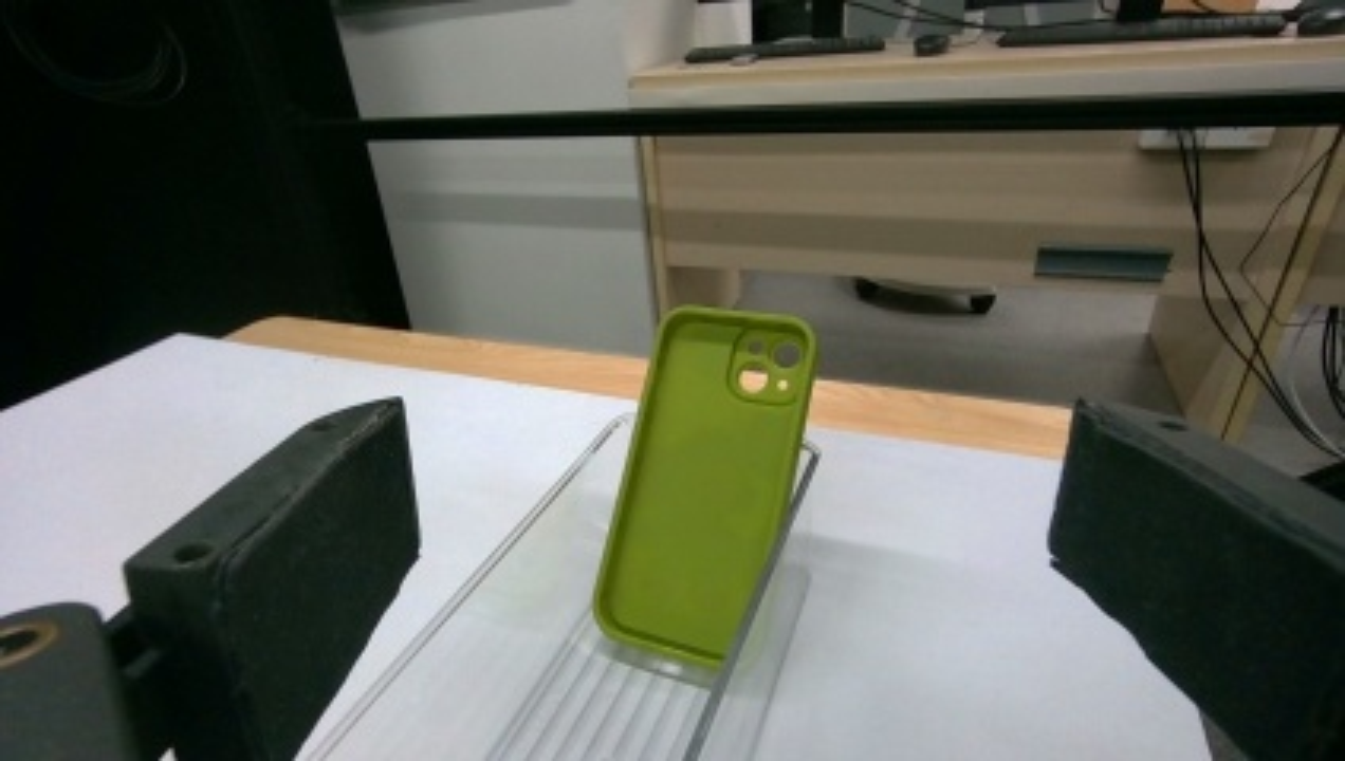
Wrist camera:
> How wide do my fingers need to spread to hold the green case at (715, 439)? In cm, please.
Approximately 7.6 cm.
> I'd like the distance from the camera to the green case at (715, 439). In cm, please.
Approximately 30.8 cm.
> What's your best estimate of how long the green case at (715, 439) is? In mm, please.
Approximately 151 mm.
